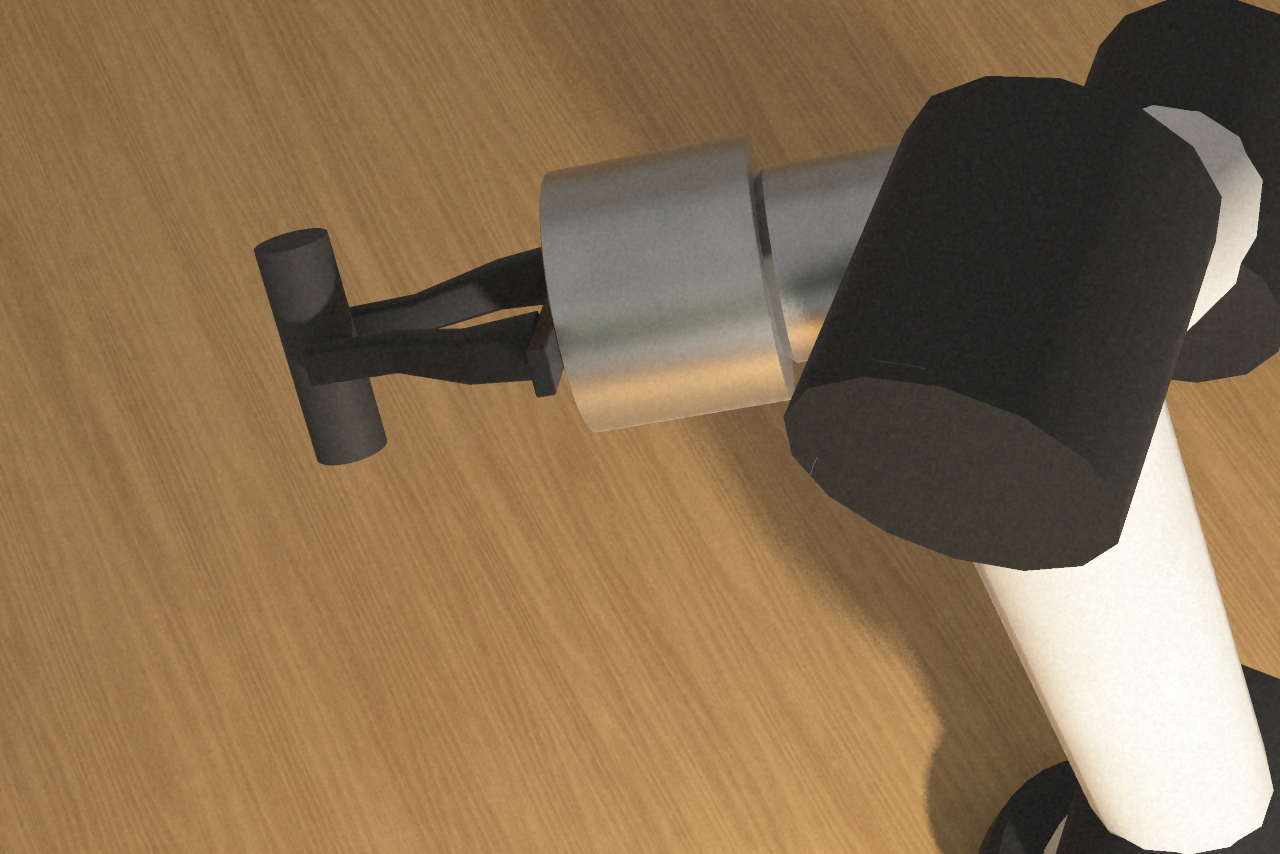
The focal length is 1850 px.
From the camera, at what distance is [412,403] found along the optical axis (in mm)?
855

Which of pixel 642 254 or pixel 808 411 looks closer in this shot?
pixel 808 411

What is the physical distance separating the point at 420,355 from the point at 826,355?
190 millimetres

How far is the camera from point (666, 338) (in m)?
0.538

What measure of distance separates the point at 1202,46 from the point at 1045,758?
357 millimetres

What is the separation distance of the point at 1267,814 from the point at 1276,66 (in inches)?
9.54

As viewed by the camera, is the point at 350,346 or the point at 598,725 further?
the point at 598,725

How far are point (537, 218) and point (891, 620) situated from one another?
0.859ft

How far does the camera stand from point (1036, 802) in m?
0.741

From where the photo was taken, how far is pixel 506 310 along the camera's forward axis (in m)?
0.878

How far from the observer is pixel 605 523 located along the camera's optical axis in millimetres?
830

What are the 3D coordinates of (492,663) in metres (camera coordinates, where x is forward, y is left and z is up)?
(0.800, 0.064, -0.102)

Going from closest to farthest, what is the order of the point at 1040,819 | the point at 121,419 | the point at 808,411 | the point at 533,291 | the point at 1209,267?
1. the point at 808,411
2. the point at 1209,267
3. the point at 533,291
4. the point at 1040,819
5. the point at 121,419

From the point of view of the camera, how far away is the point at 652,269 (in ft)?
1.752

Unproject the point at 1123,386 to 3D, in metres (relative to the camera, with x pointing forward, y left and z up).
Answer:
(0.388, -0.101, 0.009)

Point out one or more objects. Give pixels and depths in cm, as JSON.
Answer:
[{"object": "cylinder", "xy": [316, 320], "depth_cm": 57.6}]

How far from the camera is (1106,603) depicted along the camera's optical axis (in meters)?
0.468

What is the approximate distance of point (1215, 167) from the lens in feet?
1.602
